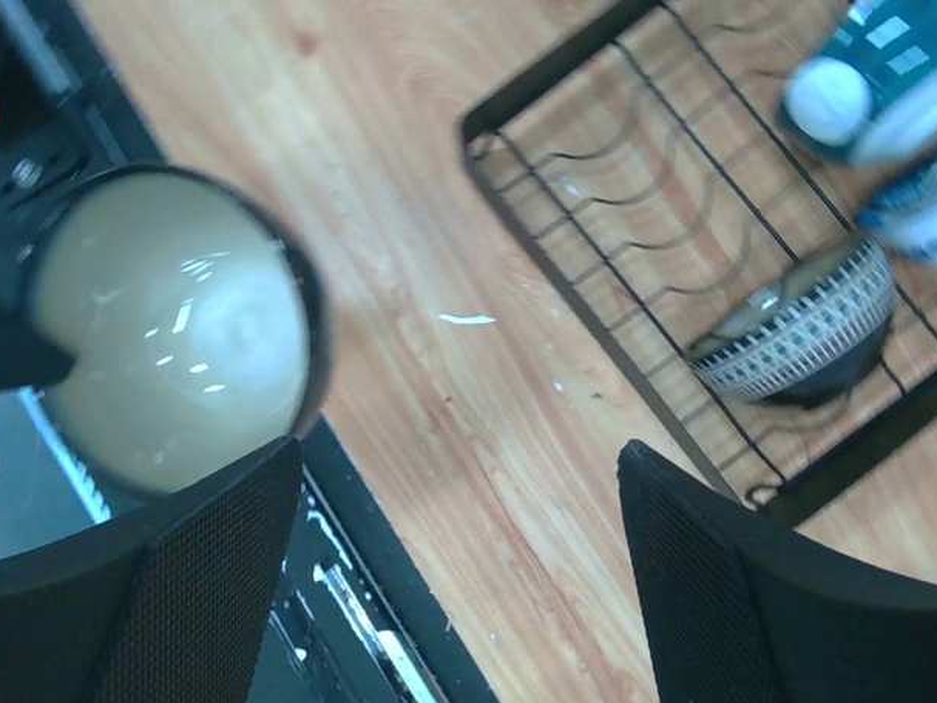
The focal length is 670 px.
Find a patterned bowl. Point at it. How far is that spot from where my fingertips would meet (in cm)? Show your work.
Where the fingertips would meet: pixel (456, 454), depth ≈ 14.9 cm
Patterned bowl: pixel (786, 354), depth ≈ 31.3 cm
Forward = object depth − fingertip depth = 31.3 − 14.9 = 16.4 cm
Right of the fingertips ≈ 14.9 cm
Down from the fingertips ≈ -2.5 cm
Distance = √(forward² + right² + down²) = √(16.4² + 14.9² + (-2.5)²) = 22.3 cm
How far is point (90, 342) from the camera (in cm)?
26.1
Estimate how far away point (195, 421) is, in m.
0.269
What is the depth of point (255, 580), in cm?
12.1
